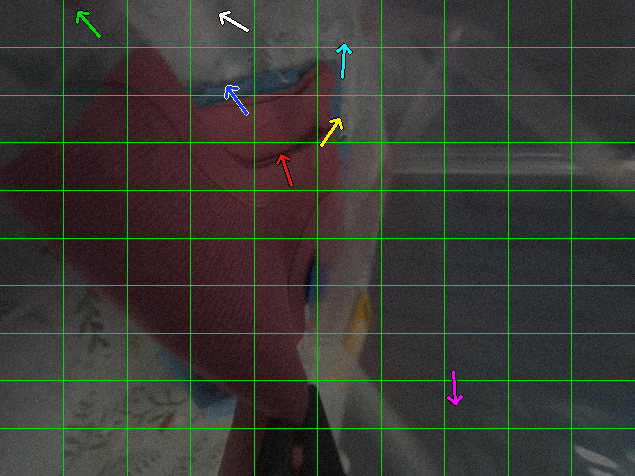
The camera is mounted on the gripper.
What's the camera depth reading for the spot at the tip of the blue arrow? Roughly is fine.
Roughly 157 mm from the viewpoint.
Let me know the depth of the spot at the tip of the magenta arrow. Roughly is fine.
It's roughly 522 mm from the lens.
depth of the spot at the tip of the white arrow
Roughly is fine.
I'd say 154 mm.
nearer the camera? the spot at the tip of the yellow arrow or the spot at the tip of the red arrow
The spot at the tip of the red arrow is nearer the lens.
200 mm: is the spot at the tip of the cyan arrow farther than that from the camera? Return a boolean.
True
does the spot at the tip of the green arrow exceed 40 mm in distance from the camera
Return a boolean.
True
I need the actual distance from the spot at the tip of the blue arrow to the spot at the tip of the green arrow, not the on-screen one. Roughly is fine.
Roughly 71 mm.
